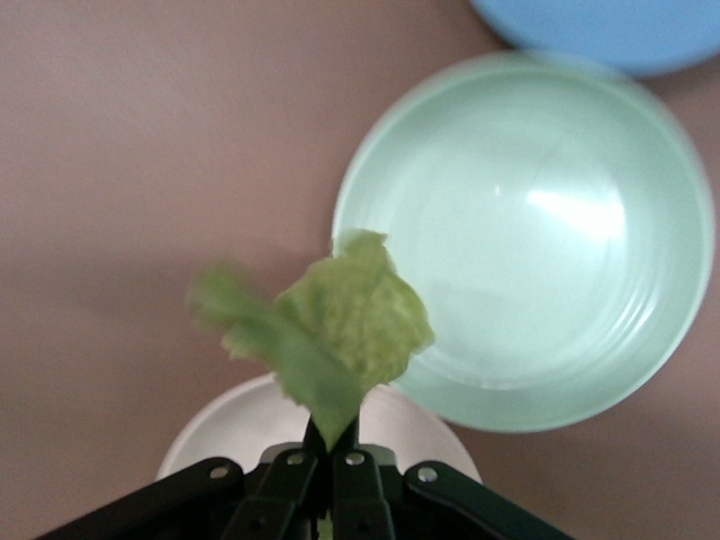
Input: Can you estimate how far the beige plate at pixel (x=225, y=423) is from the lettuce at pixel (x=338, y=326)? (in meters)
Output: 0.155 meters or so.
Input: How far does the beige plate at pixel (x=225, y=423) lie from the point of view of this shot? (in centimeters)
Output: Somewhere near 25.3 centimeters.
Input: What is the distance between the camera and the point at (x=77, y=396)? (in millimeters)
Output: Roughly 277 millimeters from the viewpoint.
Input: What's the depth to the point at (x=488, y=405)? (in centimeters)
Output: Somewhere near 24.8 centimeters.
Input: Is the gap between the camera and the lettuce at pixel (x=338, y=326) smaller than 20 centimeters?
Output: Yes.
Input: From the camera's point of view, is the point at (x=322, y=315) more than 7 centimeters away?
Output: Yes.
